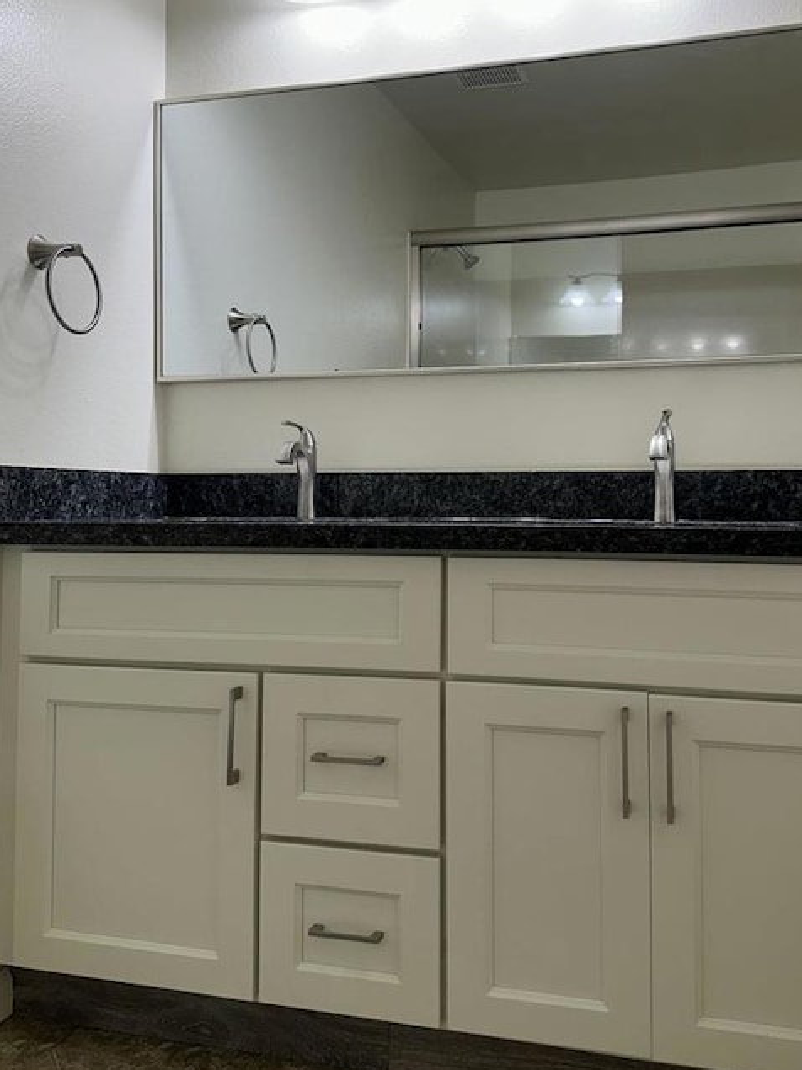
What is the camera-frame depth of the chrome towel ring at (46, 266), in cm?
205.9
